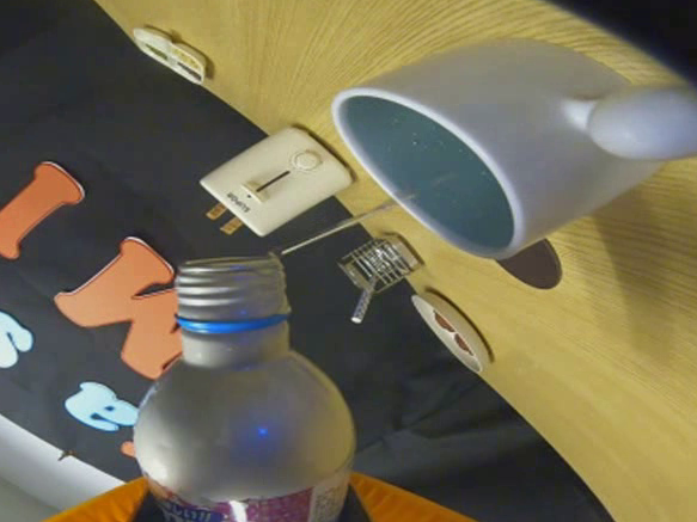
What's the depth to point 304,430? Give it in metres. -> 0.088 metres from the camera.
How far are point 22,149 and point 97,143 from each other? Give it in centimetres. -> Around 16.9 centimetres.
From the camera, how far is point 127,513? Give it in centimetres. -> Estimated at 7.7 centimetres.
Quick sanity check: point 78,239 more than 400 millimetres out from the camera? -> Yes.
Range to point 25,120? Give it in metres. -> The depth is 0.541 metres.
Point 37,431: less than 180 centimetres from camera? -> Yes.
